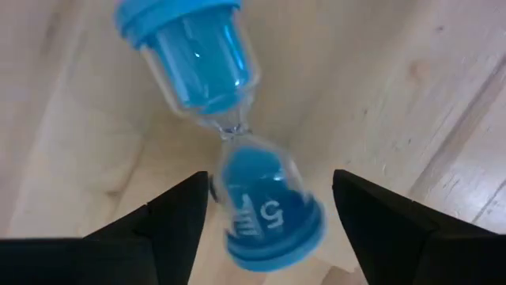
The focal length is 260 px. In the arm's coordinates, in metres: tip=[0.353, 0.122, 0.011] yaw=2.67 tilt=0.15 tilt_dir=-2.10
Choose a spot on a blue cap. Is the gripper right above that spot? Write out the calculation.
Blue cap: pixel (143, 15)
Spot straight below the gripper: (276, 184)
Offset right in the picture ≈ -0.042 m
Offset up in the picture ≈ 0.060 m
Picture right, in the arm's axes = (cos(yaw), sin(yaw)) = (cos(2.67), sin(2.67)) = (-0.891, 0.454)
Picture up, in the arm's axes = (-sin(yaw), cos(yaw)) = (-0.454, -0.891)
Move = offset right × picture right + offset up × picture up = -0.042 × (-0.891, 0.454) + 0.060 × (-0.454, -0.891) = (0.010, -0.073) m
New position = tip + move = (0.353, 0.122) + (0.010, -0.073) = (0.363, 0.049) m
Distance to move = √(0.010² + (-0.073)²) = 0.074 m
Lined up (within 0.02 m)? 0.074 ≥ 0.02, so no
